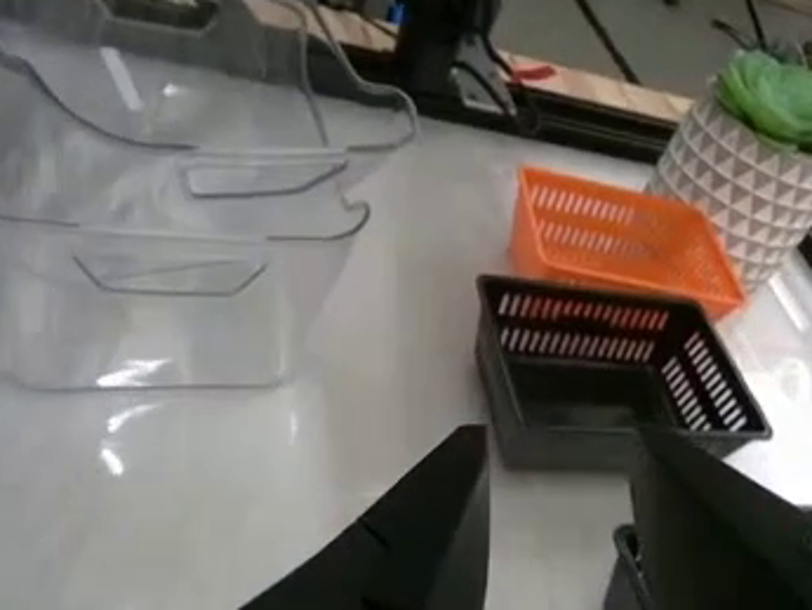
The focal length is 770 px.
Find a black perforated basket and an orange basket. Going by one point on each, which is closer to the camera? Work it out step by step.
Black perforated basket: pixel (608, 363), depth ≈ 50.5 cm
Orange basket: pixel (601, 236), depth ≈ 58.9 cm
Compare the depths: 50.5 < 58.9
Closer to the camera: black perforated basket
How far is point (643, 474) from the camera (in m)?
0.097
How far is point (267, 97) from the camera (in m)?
0.610
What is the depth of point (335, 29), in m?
0.713
